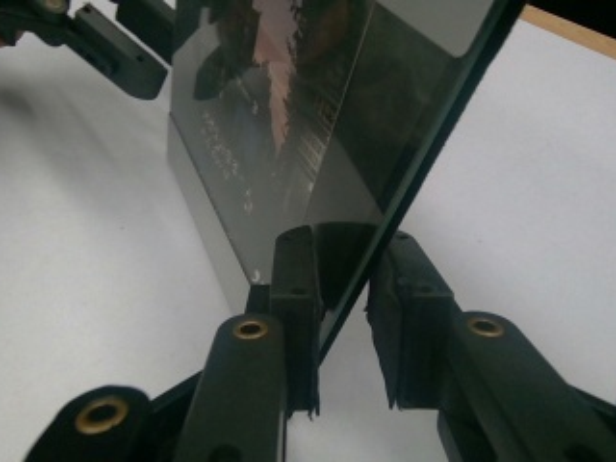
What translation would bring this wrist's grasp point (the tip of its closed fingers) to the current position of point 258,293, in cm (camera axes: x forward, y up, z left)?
(-2.5, -0.7, 1.8)

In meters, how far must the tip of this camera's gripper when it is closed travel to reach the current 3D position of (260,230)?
0.033

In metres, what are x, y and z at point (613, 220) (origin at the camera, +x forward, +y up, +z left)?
(0.221, 0.006, -0.161)

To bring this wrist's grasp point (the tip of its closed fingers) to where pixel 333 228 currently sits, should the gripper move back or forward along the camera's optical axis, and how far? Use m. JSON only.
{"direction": "back", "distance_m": 0.024}

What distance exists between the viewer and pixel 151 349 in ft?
0.529

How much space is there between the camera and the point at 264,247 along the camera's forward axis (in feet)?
0.436

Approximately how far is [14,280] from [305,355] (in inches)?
6.37

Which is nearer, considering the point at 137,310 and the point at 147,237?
the point at 137,310

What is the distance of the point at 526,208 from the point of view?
0.222m

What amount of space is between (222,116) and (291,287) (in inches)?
3.99

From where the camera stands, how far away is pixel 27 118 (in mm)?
249

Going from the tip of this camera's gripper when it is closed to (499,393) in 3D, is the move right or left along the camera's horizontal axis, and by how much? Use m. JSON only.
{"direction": "right", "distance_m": 0.017}

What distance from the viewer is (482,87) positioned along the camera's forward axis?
30.0 cm

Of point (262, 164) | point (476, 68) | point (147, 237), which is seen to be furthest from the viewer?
point (147, 237)

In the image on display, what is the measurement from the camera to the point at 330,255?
0.298ft

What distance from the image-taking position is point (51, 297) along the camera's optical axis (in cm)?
17.3

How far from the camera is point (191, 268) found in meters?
0.187

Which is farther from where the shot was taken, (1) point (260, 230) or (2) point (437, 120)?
(1) point (260, 230)

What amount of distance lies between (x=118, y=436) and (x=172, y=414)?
11 millimetres

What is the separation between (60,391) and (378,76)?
0.502ft

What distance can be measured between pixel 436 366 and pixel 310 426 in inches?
3.38

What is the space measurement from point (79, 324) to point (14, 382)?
0.093ft

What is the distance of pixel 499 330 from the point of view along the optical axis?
0.226 feet

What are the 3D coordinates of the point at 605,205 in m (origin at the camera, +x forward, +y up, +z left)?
(0.228, 0.014, -0.162)

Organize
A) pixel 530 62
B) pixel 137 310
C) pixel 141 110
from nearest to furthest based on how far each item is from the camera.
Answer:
pixel 137 310
pixel 141 110
pixel 530 62

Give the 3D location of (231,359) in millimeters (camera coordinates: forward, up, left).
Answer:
(63, -19, 12)
